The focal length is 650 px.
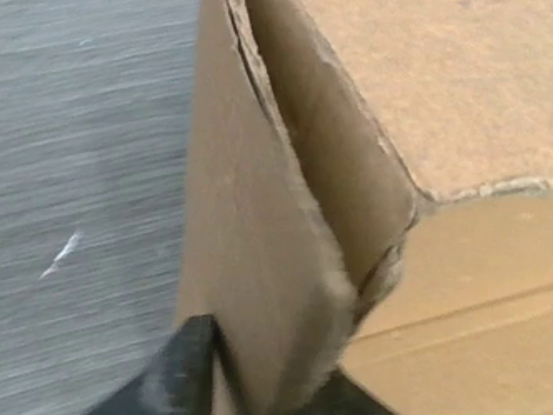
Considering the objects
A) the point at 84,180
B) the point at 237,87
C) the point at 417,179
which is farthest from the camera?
the point at 84,180

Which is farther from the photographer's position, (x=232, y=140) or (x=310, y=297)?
(x=232, y=140)

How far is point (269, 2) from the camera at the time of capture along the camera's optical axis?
97mm

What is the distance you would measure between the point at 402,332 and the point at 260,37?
0.608ft

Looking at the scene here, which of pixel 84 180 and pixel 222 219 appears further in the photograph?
pixel 84 180

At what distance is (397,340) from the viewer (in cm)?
25.9

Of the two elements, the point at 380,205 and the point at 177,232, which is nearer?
the point at 380,205

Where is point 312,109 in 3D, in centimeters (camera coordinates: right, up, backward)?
(0.5, 1.3, -9.1)

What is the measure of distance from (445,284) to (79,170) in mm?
158

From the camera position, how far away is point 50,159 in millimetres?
277

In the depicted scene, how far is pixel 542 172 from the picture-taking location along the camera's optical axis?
82mm

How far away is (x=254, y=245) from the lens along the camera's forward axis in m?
0.103

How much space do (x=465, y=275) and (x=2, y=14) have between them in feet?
0.728

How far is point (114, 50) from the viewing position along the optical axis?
0.294 metres

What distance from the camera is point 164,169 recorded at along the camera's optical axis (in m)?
0.289

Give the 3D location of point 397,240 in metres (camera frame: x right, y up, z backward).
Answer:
(0.014, -0.004, -0.078)

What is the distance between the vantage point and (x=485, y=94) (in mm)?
89

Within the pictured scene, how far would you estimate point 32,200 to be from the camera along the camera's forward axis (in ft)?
0.892

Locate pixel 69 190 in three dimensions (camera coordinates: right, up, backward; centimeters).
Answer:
(-8.9, 0.7, -27.7)

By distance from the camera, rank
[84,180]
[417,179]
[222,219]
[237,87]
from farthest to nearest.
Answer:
[84,180] → [222,219] → [237,87] → [417,179]

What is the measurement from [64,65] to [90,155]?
0.137 feet

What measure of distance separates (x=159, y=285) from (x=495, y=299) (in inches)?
5.57

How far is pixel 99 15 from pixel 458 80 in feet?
0.789
